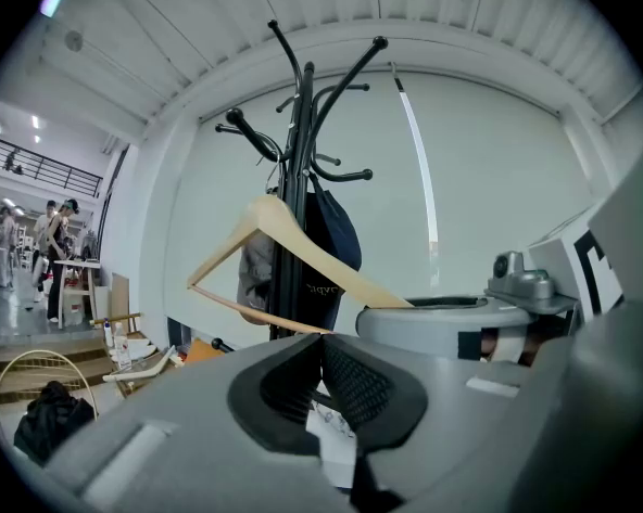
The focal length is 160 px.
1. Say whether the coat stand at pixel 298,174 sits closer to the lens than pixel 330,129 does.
Yes
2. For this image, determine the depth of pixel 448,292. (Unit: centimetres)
It's about 57.1 cm away.
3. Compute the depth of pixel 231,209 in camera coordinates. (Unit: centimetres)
88.7 cm, roughly.
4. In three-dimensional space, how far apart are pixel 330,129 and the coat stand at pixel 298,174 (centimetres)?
It comes to 79.3 cm.
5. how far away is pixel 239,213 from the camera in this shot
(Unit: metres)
Looks like 0.868 m.
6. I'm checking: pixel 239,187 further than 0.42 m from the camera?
Yes
